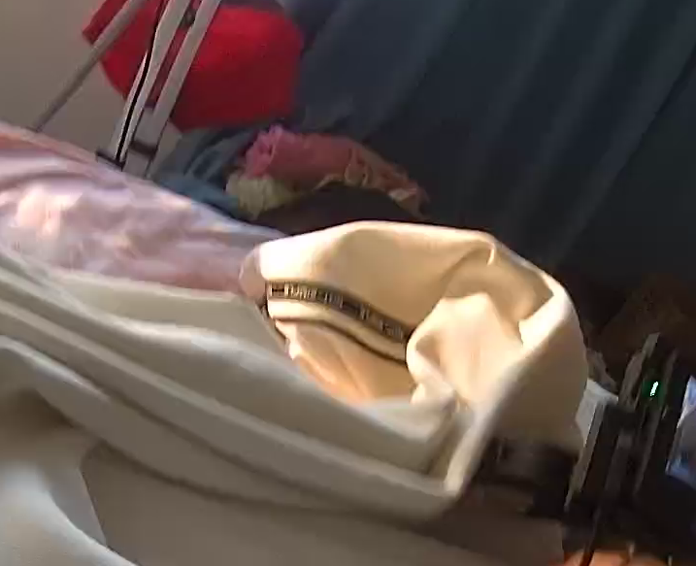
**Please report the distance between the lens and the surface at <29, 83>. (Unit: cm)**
I'd say 149.0 centimeters.

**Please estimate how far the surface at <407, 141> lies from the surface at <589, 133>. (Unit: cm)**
Best guess: 46.8 centimeters.

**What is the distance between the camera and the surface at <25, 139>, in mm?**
Close to 549 millimeters.

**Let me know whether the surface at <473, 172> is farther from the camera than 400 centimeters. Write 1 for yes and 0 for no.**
0

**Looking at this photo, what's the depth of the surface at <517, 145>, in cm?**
The surface at <517, 145> sits about 170.1 centimeters away.

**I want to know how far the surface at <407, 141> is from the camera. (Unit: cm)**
Approximately 165.6 centimeters.

